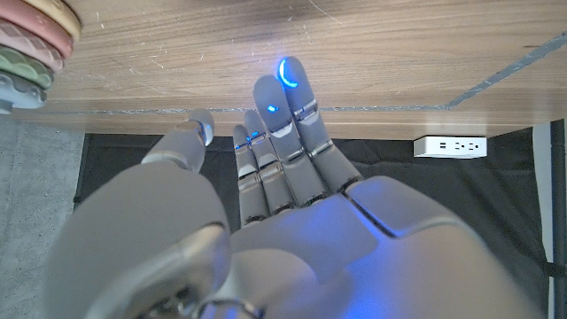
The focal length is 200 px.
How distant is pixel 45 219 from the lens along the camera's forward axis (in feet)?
2.53

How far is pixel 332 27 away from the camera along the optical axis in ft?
0.60

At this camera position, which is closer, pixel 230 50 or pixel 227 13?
pixel 227 13

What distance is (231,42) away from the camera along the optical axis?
213mm

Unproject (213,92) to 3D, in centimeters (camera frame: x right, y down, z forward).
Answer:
(-11.5, -11.4, 34.4)

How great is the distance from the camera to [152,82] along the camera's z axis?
1.054 ft

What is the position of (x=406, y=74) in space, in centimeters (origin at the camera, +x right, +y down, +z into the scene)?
(15.9, -10.3, 24.8)

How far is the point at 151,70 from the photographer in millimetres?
284

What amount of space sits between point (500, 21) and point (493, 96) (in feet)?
0.59

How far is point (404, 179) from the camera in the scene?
577 millimetres

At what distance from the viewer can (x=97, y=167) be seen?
83.5cm

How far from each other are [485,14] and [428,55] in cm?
5.2

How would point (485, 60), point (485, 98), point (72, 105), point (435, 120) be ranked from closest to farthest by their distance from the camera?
point (485, 60) → point (485, 98) → point (435, 120) → point (72, 105)

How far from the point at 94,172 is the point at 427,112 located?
3.823 feet

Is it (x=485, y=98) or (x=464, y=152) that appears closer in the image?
(x=485, y=98)

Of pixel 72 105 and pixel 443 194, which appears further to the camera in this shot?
pixel 443 194

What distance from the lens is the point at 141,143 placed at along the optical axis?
777 millimetres

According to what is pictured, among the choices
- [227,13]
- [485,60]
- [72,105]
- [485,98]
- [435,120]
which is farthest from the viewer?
[72,105]

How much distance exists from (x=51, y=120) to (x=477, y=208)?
4.266 feet

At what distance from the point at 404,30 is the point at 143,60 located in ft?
0.99

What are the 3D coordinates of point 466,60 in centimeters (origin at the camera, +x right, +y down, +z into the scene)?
(20.2, -10.3, 21.4)

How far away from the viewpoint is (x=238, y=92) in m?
0.34

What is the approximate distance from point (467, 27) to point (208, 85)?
312mm
